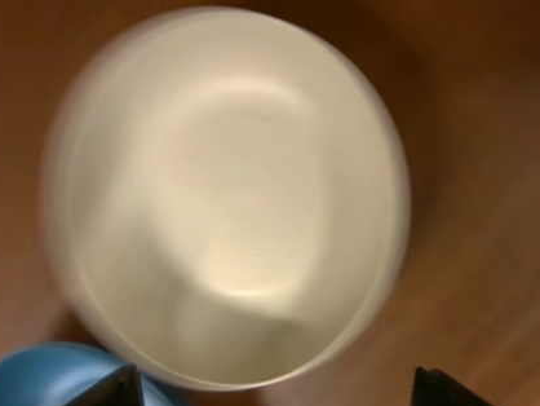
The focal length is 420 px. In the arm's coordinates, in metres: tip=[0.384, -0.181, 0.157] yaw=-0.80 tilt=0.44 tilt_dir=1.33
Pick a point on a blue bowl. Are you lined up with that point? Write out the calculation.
Blue bowl: at (40, 376)
Spot straight below the gripper: (353, 277)
Gap right in the picture ~ -0.217 m
Gap up in the picture ~ -0.080 m
Picture right, in the arm's axes = (cos(yaw), sin(yaw)) = (cos(-0.80), sin(-0.80)) = (0.697, -0.717)
Picture up, in the arm's axes = (-sin(yaw), cos(yaw)) = (0.717, 0.697)
Move = gap right * picture right + gap up * picture up = -0.217 * (0.697, -0.717) + (-0.080) * (0.717, 0.697) = (-0.209, 0.100) m
New position = tip + move = (0.384, -0.181) + (-0.209, 0.100) = (0.175, -0.081) m
Length of the move = sqrt((-0.209)**2 + 0.100**2) = 0.232 m
Lined up (within 0.02 m)? 0.232 >= 0.02, so no
